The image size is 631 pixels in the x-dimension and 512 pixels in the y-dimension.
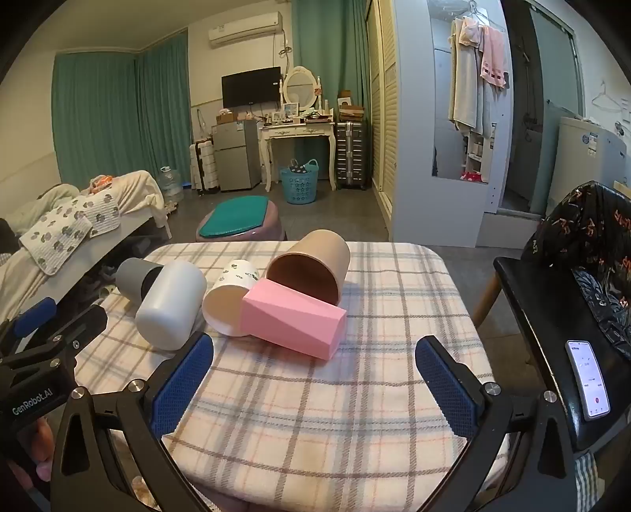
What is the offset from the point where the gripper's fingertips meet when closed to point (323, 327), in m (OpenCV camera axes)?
(0.006, 0.019, 0.083)

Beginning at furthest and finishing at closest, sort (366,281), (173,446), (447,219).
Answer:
(447,219)
(366,281)
(173,446)

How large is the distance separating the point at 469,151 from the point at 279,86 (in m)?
2.144

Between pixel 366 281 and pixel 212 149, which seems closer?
pixel 366 281

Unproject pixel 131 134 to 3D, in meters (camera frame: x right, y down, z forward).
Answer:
(-2.632, -1.874, 2.355)

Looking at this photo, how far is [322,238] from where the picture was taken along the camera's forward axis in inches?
11.70

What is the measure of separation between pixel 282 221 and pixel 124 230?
45.39 inches

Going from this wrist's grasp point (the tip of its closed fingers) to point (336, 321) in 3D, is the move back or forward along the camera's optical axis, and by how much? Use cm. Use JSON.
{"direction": "forward", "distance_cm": 8.3}

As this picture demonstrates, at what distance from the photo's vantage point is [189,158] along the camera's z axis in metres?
2.816

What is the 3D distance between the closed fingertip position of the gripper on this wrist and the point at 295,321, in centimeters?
9.1

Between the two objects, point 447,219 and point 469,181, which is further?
point 447,219

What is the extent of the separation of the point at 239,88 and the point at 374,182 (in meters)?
1.912

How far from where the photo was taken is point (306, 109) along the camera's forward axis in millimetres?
2209

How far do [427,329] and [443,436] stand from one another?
13.1 cm

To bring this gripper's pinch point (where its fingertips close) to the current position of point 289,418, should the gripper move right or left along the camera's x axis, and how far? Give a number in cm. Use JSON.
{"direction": "left", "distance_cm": 2.4}

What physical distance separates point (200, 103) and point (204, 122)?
0.277m

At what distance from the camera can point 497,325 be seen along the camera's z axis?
0.824 metres

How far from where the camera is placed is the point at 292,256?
0.948 ft

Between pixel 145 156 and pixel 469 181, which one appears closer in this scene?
pixel 469 181

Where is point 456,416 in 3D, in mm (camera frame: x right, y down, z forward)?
(48, 52, 60)

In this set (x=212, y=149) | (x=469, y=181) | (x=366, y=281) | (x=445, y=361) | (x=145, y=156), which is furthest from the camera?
(x=145, y=156)

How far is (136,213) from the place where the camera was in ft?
4.164

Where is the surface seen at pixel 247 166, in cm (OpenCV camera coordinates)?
(-75.2, -108.1, 244.7)

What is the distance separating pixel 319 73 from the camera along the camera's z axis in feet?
6.700

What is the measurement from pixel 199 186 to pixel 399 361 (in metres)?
3.025

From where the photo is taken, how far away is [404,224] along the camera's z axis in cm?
135.5

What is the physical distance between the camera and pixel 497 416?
0.045 meters
